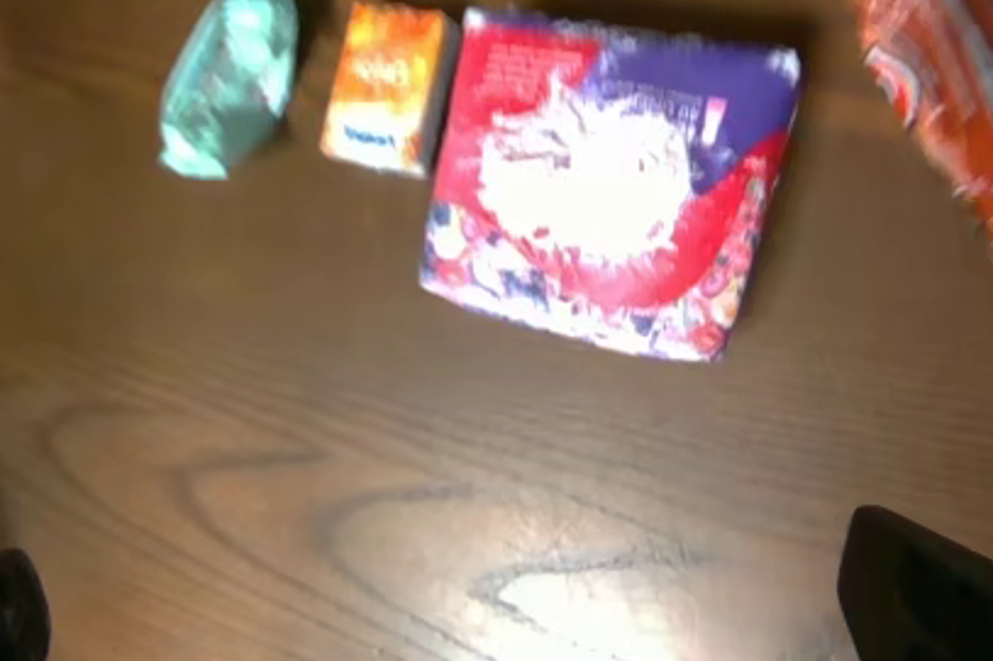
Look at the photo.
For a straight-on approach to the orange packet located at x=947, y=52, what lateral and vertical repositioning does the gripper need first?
Move 193 mm to the right and 36 mm up.
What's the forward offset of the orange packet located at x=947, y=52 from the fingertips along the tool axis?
About 230 mm.
